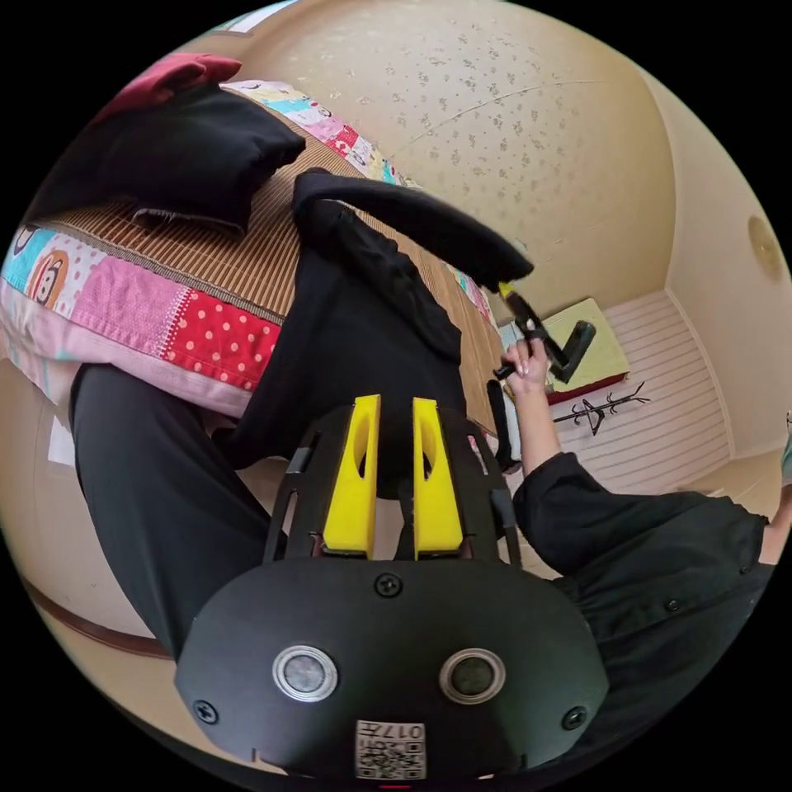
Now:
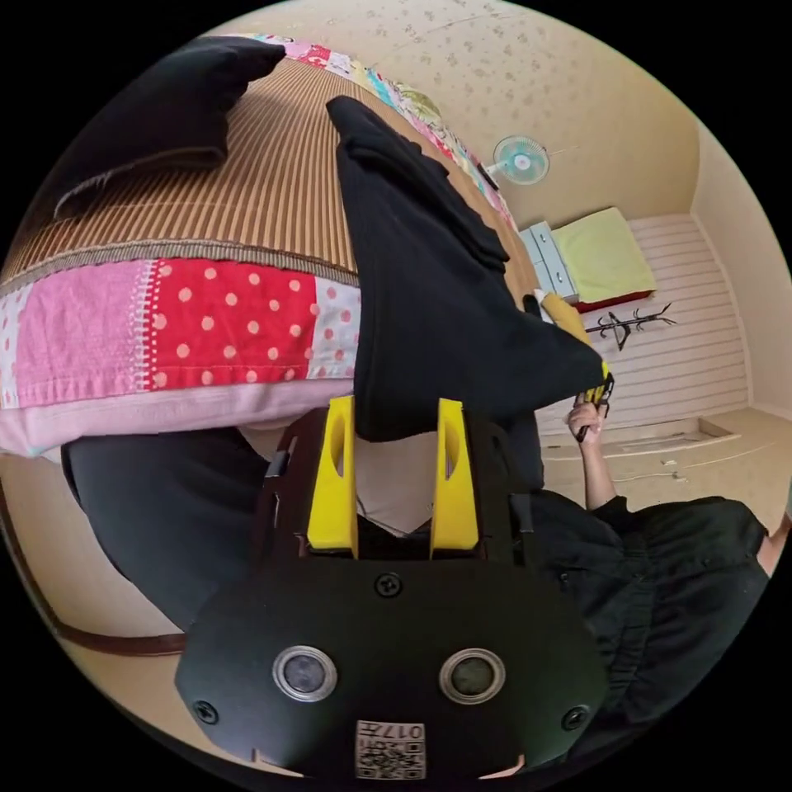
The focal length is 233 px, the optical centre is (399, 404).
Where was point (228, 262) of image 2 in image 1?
[230, 305]
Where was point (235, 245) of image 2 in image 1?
[237, 296]
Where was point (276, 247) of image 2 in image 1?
[261, 304]
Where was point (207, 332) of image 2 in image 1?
[207, 340]
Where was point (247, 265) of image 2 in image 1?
[240, 310]
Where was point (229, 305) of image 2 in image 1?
[224, 329]
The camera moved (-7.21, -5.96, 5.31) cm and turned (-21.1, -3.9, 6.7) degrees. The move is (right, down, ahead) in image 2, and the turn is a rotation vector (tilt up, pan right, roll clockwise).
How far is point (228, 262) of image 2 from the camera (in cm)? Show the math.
Same point in image 1: (230, 305)
Lens distortion: too large to triangulate
Depth: about 10.4 cm
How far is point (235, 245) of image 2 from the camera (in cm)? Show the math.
Same point in image 1: (237, 296)
Lens distortion: too large to triangulate
Depth: about 10.5 cm
